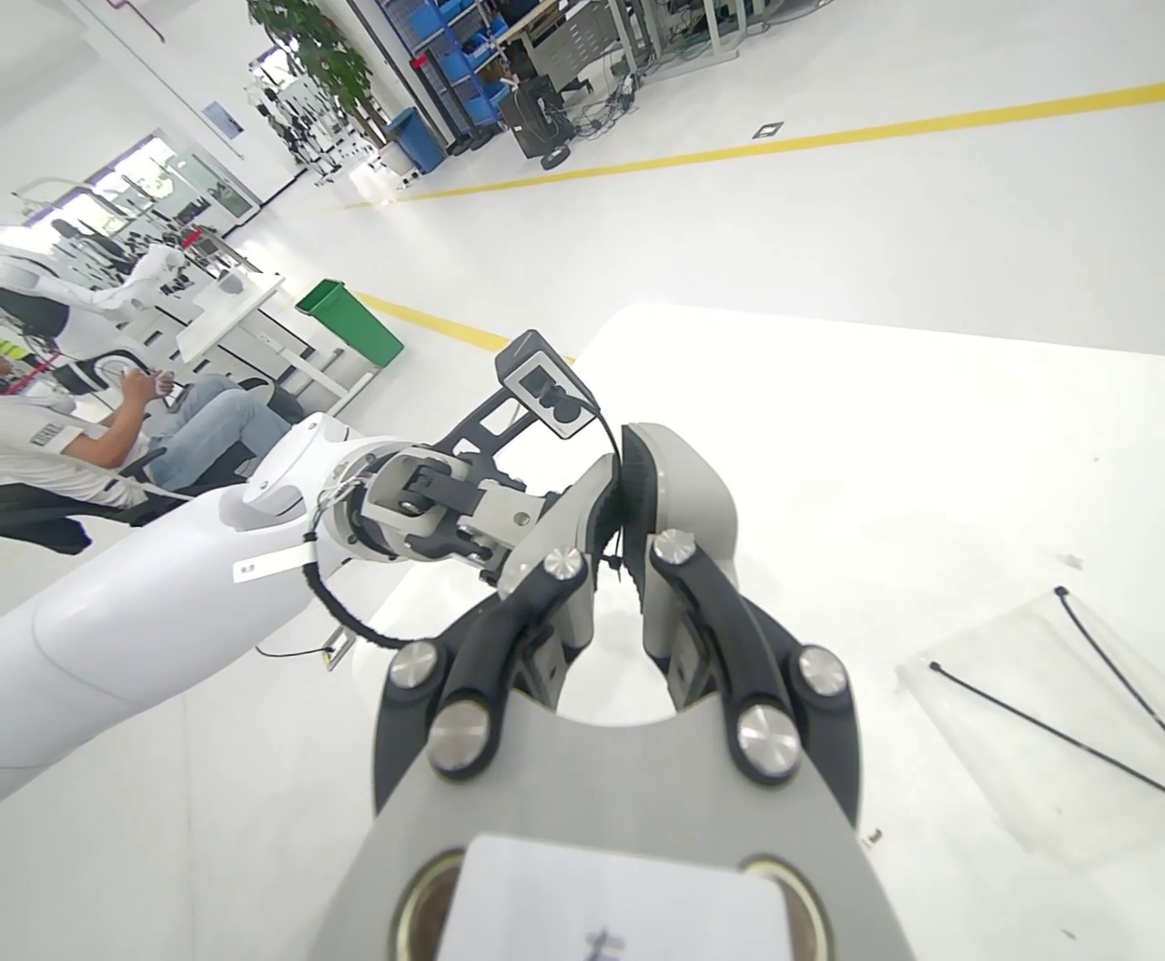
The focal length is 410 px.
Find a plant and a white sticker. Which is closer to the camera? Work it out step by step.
Plant: at (301, 28), depth: about 387.6 cm
White sticker: at (528, 899), depth: about 4.4 cm
Comparison: 4.4 < 387.6
Answer: white sticker
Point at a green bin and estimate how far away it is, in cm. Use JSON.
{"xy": [329, 301], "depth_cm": 217.8}
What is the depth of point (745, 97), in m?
2.382
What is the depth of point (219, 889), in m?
1.202
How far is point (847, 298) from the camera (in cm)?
132.4
